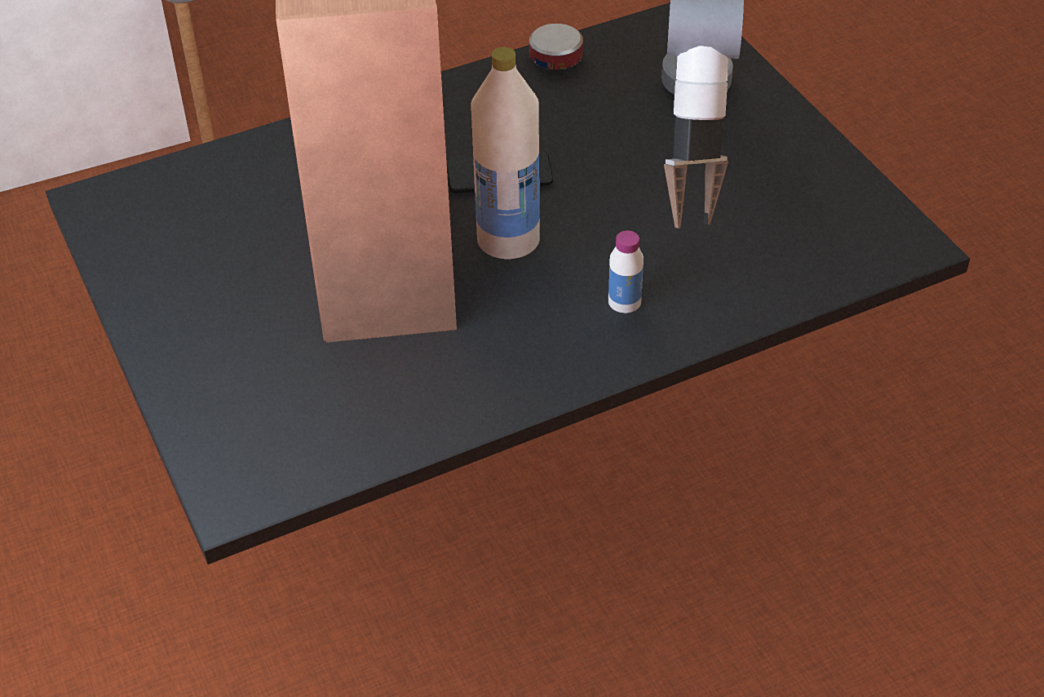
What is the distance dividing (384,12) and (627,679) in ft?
4.30

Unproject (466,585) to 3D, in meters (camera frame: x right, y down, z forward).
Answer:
(-0.096, 0.411, 2.754)

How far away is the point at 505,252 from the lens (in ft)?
7.18

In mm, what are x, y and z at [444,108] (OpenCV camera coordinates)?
(-118, -369, 2435)

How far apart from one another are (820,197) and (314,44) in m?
0.85

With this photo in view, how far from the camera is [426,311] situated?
2070 mm

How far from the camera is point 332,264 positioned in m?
1.99

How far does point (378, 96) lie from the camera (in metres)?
1.82

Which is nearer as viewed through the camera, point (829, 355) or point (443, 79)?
point (443, 79)

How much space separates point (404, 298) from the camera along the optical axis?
6.721 feet

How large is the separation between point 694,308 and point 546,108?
1.574ft

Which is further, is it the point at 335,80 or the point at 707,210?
the point at 707,210

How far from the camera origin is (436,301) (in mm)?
2060

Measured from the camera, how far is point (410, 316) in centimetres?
207.3

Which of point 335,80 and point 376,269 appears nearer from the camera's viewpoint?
point 335,80

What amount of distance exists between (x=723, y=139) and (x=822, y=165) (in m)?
0.15

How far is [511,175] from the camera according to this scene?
2.09 m

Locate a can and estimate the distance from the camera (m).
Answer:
[555, 46], 2.483 m
